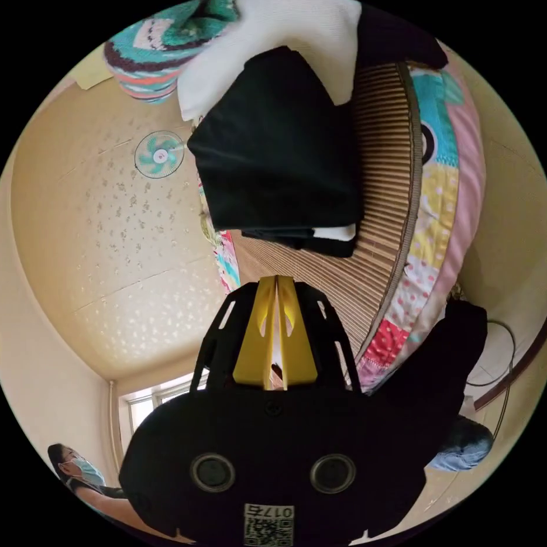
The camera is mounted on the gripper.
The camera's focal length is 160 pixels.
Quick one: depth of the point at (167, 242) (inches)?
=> 48.2 inches
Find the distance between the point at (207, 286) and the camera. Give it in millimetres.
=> 1696 millimetres
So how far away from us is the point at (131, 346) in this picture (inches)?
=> 58.2 inches
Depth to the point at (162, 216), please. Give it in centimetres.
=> 110.1 centimetres
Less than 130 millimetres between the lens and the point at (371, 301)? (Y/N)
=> N
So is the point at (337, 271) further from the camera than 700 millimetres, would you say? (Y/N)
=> N
